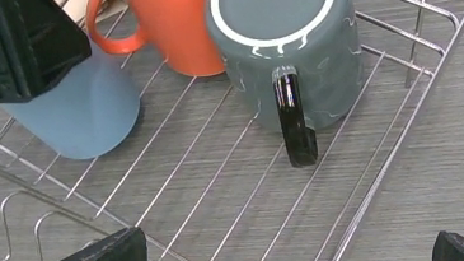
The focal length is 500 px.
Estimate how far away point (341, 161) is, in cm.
35.4
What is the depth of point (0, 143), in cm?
41.2
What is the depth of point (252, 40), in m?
0.264
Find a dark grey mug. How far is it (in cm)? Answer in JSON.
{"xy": [282, 23], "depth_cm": 26.5}
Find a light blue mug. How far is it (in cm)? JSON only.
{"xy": [87, 115], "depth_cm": 32.0}
